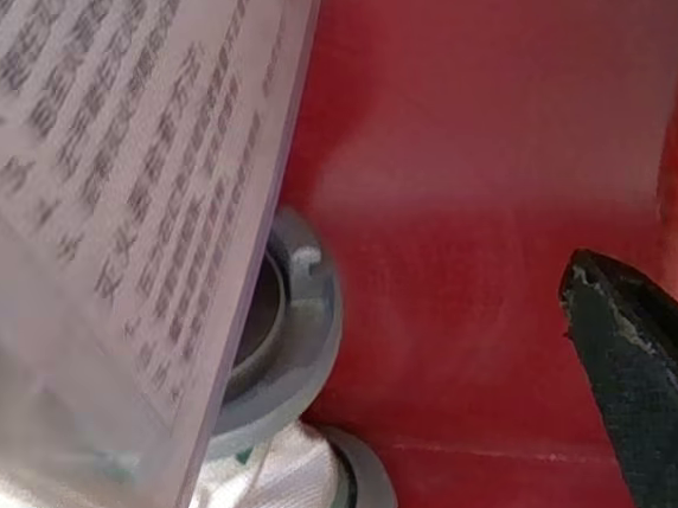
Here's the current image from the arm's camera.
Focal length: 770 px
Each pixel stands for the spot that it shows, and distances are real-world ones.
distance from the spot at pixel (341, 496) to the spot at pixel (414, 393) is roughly seven centimetres
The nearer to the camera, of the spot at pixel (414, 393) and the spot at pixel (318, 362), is the spot at pixel (318, 362).
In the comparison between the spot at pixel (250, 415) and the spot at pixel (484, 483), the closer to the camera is the spot at pixel (250, 415).
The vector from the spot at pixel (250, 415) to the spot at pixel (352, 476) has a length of twenty-three centimetres.
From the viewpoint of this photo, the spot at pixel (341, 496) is forty-three centimetres away.
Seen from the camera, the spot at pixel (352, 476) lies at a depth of forty-five centimetres.
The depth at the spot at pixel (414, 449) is fifty centimetres.
